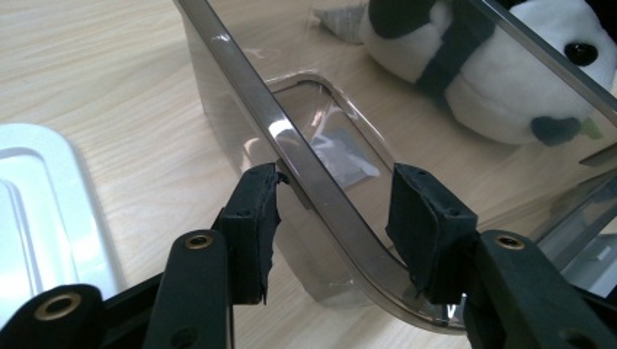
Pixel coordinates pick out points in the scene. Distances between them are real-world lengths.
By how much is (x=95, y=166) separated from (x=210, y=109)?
8.8 centimetres

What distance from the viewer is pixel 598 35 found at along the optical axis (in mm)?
239

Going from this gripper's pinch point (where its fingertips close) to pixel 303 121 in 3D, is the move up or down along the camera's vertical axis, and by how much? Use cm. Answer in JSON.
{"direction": "up", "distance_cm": 5.4}

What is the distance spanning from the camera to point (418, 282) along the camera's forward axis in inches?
3.28

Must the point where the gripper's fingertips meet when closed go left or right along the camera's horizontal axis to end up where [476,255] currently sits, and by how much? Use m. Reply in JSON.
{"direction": "right", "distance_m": 0.028}

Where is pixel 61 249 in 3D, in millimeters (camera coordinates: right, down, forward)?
(-146, 44, 185)

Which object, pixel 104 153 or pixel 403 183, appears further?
pixel 104 153

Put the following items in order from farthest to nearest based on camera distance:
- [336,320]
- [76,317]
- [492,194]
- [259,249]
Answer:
1. [492,194]
2. [336,320]
3. [259,249]
4. [76,317]

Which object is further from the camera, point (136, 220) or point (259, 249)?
point (136, 220)

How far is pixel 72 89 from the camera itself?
0.247 m

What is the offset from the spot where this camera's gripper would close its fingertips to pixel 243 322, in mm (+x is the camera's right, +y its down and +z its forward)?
(-48, 81, 74)

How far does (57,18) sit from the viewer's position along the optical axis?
28.3 cm

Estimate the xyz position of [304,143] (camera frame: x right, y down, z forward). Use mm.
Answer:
(-1, -12, 117)

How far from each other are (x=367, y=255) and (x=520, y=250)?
0.039m

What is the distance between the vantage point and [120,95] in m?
0.253

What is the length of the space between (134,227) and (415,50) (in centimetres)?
25.7

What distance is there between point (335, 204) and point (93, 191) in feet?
0.617

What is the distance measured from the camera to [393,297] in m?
0.087

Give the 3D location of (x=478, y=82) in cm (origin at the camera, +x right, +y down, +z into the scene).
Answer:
(13.2, -7.2, 24.5)

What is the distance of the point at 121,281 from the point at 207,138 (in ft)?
0.377

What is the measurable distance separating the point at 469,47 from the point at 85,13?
13.36 inches

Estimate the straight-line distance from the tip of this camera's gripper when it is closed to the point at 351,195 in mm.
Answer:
135

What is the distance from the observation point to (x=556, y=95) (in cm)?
20.8

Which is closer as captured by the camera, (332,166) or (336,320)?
(336,320)

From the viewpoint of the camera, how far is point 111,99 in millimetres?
250

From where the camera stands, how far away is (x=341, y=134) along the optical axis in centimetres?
27.7

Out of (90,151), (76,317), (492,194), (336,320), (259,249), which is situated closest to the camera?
(76,317)
